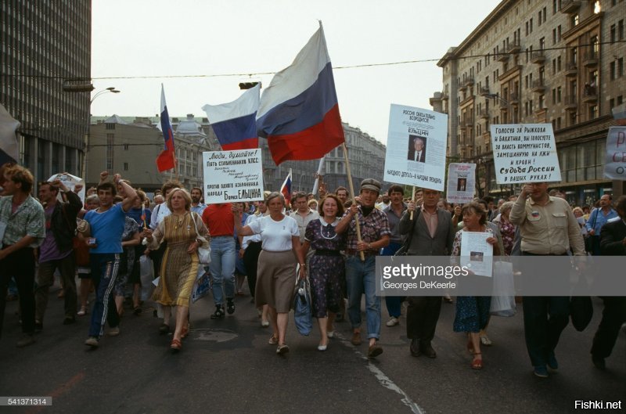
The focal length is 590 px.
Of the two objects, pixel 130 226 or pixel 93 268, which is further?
pixel 130 226

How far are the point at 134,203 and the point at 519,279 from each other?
478 centimetres

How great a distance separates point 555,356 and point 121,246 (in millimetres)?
5493

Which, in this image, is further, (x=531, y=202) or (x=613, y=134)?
(x=613, y=134)

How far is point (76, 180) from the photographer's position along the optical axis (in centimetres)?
1317

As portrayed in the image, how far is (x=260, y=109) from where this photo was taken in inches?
320

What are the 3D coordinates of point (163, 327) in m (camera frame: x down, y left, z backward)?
(1.59, 1.98, -7.77)

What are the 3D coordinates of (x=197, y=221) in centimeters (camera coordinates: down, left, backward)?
(19, 150, -764)

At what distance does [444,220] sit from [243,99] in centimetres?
446

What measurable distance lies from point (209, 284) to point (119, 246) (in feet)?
4.92

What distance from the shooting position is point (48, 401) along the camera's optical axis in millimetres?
5055

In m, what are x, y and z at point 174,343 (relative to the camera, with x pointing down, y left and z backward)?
(1.57, 1.60, -6.80)

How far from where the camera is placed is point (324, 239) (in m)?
7.15

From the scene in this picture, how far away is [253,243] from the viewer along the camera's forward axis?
394 inches

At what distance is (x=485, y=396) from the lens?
524 centimetres

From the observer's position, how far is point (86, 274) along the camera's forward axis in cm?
917

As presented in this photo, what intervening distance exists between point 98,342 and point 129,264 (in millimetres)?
2307

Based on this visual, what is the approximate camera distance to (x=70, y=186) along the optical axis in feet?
41.7

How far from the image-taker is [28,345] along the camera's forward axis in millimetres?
7117

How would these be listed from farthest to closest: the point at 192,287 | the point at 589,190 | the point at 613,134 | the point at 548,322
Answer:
1. the point at 589,190
2. the point at 613,134
3. the point at 192,287
4. the point at 548,322

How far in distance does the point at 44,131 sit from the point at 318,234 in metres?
72.4

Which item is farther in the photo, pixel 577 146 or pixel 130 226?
pixel 577 146

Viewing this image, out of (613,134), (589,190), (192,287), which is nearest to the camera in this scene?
(192,287)
